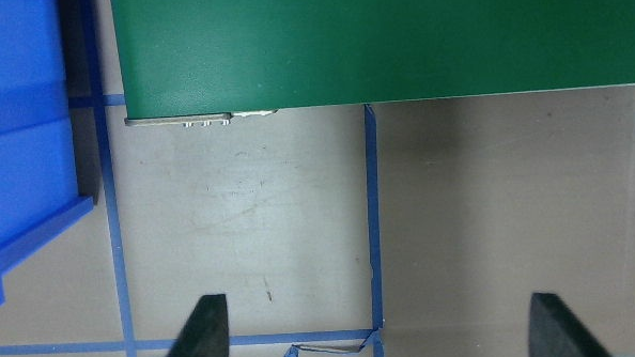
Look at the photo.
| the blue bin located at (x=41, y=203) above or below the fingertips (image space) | above |
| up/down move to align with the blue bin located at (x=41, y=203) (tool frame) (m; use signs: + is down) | 0.026 |
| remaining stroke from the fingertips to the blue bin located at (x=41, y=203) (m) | 0.220 |
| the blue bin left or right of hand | left |
